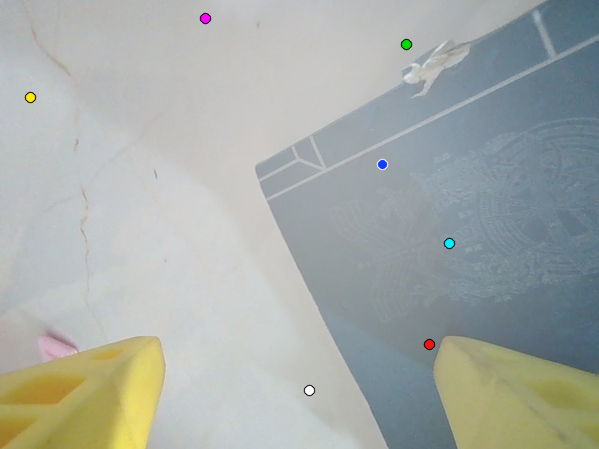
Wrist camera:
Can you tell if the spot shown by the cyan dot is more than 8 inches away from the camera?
no
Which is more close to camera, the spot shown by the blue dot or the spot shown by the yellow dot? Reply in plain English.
The spot shown by the blue dot is in front.
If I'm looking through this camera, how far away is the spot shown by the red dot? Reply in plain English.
Somewhere near 3.6 inches.
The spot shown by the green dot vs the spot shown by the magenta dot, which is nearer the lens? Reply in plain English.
The spot shown by the green dot.
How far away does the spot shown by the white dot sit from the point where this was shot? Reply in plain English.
About 4.9 inches.
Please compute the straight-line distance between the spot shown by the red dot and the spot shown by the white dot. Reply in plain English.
About 2.0 inches apart.
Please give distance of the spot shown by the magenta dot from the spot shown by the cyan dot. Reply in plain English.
~3.6 inches
